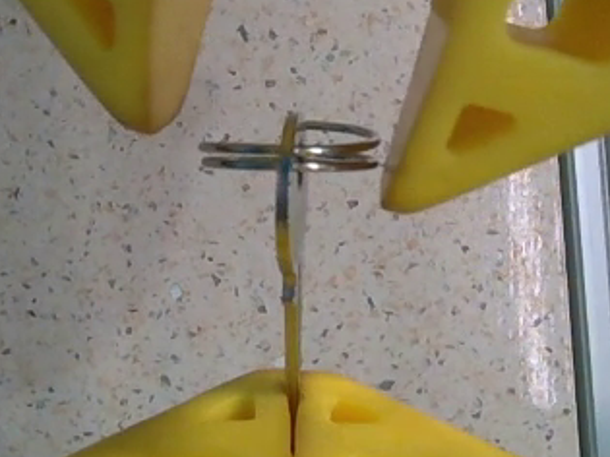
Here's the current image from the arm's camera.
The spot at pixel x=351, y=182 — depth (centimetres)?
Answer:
24.4
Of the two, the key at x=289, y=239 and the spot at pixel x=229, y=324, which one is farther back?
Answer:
spot at pixel x=229, y=324
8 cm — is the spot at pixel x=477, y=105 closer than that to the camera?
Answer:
Yep.
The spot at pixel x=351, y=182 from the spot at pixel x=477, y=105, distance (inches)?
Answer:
7.0
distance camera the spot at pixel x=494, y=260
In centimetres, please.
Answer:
25.1
